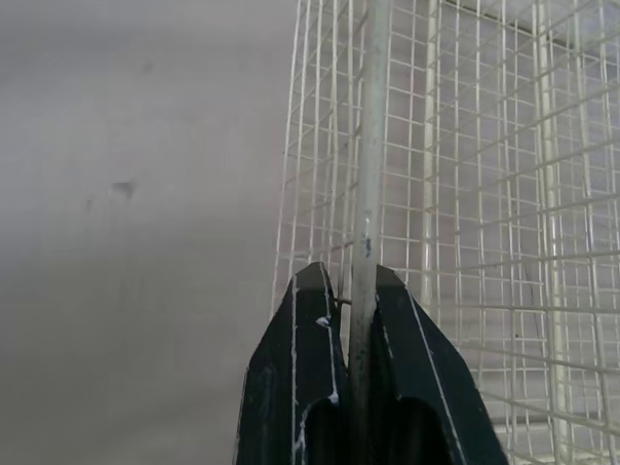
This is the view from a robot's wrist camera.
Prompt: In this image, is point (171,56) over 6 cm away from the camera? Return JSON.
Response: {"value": true}

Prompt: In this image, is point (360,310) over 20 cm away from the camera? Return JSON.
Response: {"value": false}

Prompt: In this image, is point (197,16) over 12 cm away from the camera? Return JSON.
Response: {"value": true}

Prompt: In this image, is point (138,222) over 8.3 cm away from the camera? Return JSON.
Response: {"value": true}

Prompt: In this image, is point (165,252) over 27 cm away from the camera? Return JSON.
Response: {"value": false}

